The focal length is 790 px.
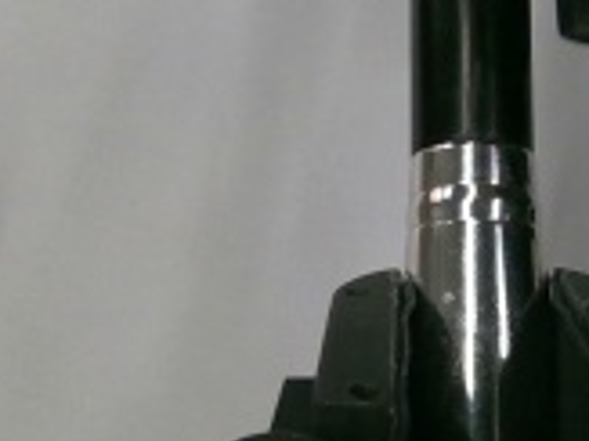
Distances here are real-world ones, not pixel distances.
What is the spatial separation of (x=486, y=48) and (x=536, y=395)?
39mm

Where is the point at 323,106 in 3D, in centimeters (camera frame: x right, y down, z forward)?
(0.8, -3.0, 21.3)

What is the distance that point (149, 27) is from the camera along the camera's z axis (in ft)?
0.758

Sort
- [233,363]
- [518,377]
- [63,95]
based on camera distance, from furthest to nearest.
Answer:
[63,95], [233,363], [518,377]

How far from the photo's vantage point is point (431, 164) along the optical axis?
0.086 m

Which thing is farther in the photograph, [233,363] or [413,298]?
[233,363]

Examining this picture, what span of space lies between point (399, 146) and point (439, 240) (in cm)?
12.2

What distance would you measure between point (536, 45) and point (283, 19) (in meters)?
0.069

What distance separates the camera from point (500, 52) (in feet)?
0.285

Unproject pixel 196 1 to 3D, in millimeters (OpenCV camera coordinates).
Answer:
(-26, -60, 229)

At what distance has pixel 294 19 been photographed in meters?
0.221

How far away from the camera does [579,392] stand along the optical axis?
77 millimetres

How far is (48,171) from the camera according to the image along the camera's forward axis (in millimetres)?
229

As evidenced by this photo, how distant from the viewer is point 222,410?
201mm

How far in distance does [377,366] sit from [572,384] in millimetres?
21

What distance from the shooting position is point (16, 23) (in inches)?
9.53

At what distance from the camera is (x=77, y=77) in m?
0.233

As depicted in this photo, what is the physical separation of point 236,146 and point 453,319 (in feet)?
0.460

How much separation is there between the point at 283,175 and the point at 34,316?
77 mm

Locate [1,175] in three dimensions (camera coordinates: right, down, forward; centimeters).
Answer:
(-8.0, -1.2, 23.2)

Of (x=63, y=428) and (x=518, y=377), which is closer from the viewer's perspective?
(x=518, y=377)

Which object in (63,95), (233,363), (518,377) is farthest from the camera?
(63,95)

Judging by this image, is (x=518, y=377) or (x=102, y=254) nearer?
(x=518, y=377)
